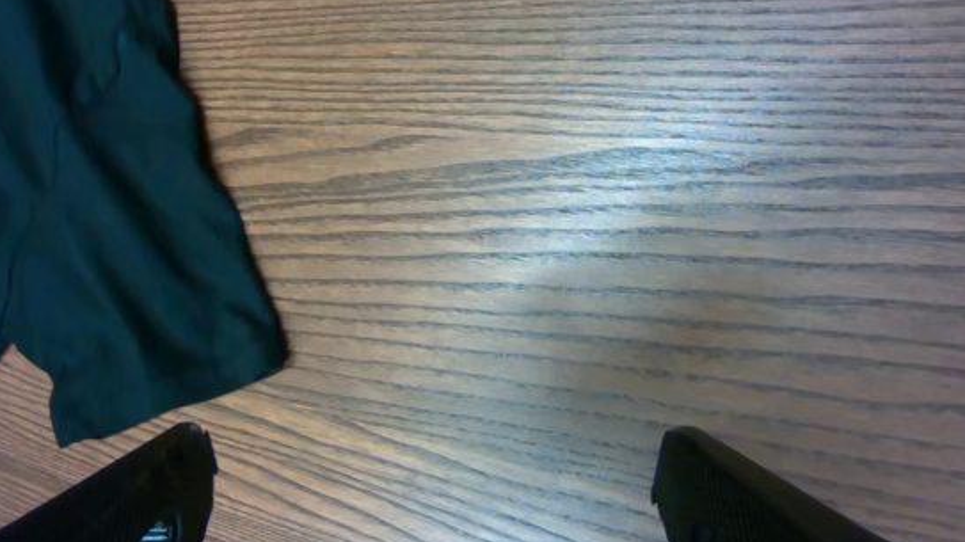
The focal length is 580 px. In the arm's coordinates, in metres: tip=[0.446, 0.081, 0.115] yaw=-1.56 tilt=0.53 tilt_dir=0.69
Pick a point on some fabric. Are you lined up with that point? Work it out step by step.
Fabric: pixel (57, 231)
Spot straight below the gripper: (552, 332)
Error right in the picture ≈ -0.256 m
Error up in the picture ≈ 0.035 m
Picture right, in the arm's axes = (cos(yaw), sin(yaw)) = (cos(-1.56), sin(-1.56)) = (0.011, -1.000)
Picture up, in the arm's axes = (-sin(yaw), cos(yaw)) = (1.000, 0.011)
Move = error right · picture right + error up · picture up = -0.256 · (0.011, -1.000) + 0.035 · (1.000, 0.011) = (0.032, 0.256) m
Goal = tip + move = (0.446, 0.081) + (0.032, 0.256) = (0.478, 0.337) m
Distance to move = √(0.032² + 0.256²) = 0.258 m
Lined up (within 0.02 m)? 0.258 ≥ 0.02, so no
